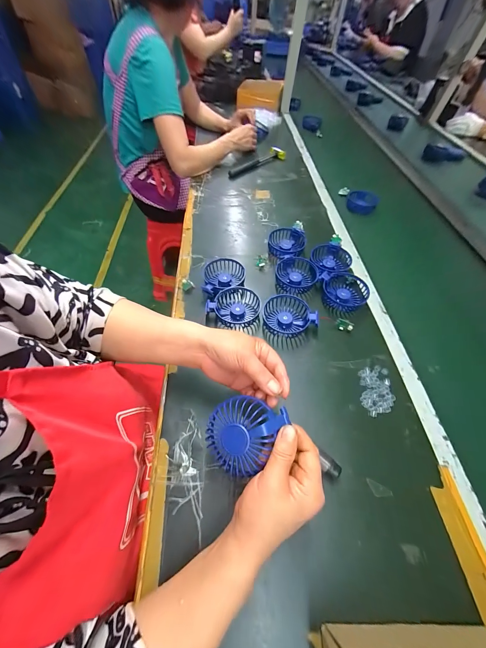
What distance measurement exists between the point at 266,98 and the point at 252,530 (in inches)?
55.21

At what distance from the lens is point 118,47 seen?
61.8cm

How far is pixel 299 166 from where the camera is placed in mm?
814

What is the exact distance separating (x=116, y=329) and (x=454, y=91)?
1.717 m

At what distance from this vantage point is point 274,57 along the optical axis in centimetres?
180.1

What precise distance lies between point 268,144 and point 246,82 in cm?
50.1

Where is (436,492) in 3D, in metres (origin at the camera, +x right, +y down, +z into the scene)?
(0.255, 0.223, 0.321)

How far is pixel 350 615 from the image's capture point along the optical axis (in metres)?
0.257

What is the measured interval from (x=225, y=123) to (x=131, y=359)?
963 millimetres

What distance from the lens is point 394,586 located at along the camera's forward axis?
10.59 inches

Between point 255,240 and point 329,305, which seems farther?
point 255,240

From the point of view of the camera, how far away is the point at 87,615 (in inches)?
8.13

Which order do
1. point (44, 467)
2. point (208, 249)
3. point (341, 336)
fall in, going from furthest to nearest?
point (208, 249) > point (341, 336) > point (44, 467)

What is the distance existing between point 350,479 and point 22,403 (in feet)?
1.258

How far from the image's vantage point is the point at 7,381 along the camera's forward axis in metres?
0.181

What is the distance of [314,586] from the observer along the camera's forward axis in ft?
0.898

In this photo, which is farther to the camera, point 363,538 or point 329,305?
point 329,305

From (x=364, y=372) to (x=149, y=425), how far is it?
0.361 m

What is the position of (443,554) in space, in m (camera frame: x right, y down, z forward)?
(0.239, 0.274, 0.288)

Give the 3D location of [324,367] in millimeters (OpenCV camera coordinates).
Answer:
(144, 78, 431)

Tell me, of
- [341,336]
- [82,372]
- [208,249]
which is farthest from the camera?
[208,249]

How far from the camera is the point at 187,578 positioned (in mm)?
233

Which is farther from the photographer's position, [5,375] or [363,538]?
[363,538]
